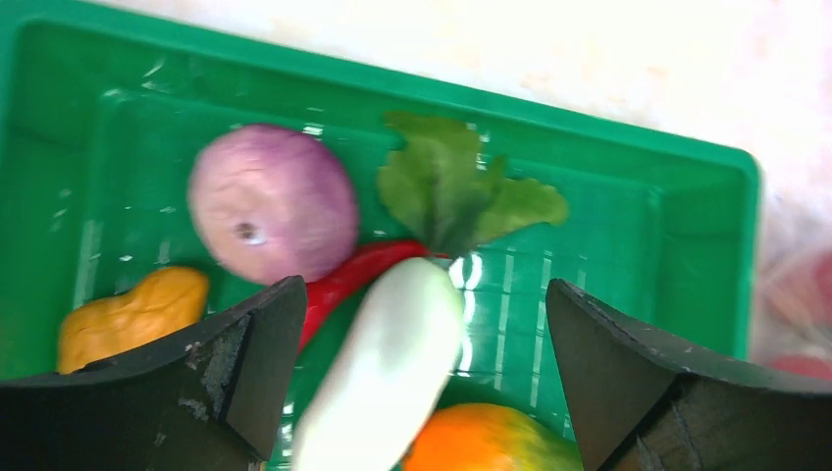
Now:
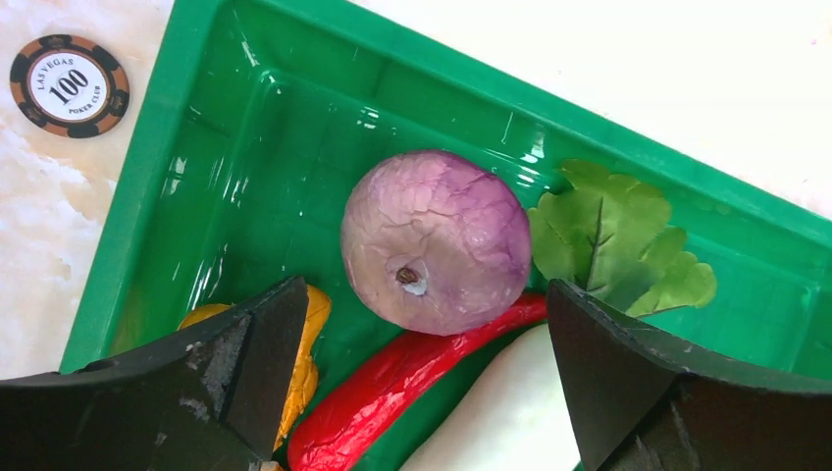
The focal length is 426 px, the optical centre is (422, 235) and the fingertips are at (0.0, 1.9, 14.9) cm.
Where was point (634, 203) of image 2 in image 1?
[455, 141]
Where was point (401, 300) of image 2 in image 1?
[248, 253]
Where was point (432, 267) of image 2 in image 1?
[263, 217]
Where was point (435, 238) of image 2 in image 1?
[257, 192]
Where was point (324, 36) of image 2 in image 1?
[125, 44]
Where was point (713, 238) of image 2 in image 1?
[546, 161]
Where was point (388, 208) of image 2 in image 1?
[214, 175]
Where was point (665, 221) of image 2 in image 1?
[479, 148]
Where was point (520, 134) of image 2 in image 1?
[337, 99]
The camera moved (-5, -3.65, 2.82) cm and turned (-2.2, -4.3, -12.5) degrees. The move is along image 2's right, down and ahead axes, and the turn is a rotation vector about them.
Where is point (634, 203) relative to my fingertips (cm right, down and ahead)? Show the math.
In image 1: (455, 141)
Lens distortion: small
With the camera's turn undone = (455, 141) rotated by (2.2, 4.3, 12.5) degrees = (509, 136)
Shift in x = 509 - 634 = -125 px
Pixels from centre = 509 - 422 = 87 px
Depth = (focal length · move right - pixels from centre · move ahead) / shift = (426 · (-5) - 87 · 2.82) / (-125) = (-2130 - 245.34) / (-125) = -2375.34 / (-125) = 19.0 cm
Right of the camera = (x - centre x) · depth / focal length = (634 - 422) · 19.0 / 426 = 9.5 cm
Down from the camera = (y - centre y) · depth / focal length = (203 - 235) · 19.0 / 426 = -1.4 cm
From the fingertips = (right, down, depth) - fingertips = (9.5, -1.4, 19.0) - (0.0, 1.9, 14.9) = (9.5, -3.3, 4.1) cm
Between the fingers? no
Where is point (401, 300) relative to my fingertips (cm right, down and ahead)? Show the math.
In image 1: (248, 253)
Lens distortion: small
With the camera's turn undone = (248, 253) rotated by (2.2, 4.3, 12.5) degrees = (286, 203)
Shift in x = 286 - 401 = -115 px
Pixels from centre = 286 - 422 = -136 px
Depth = (focal length · move right - pixels from centre · move ahead) / shift = (426 · (-5) - (-136) · 2.82) / (-115) = (-2130 - (-383.52)) / (-115) = -1746.48 / (-115) = 15.2 cm
Right of the camera = (x - centre x) · depth / focal length = (401 - 422) · 15.2 / 426 = -0.7 cm
Down from the camera = (y - centre y) · depth / focal length = (300 - 235) · 15.2 / 426 = 2.3 cm
From the fingertips = (right, down, depth) - fingertips = (-0.7, 2.3, 15.2) - (0.0, 1.9, 14.9) = (-0.7, 0.4, 0.3) cm
Between the fingers? yes
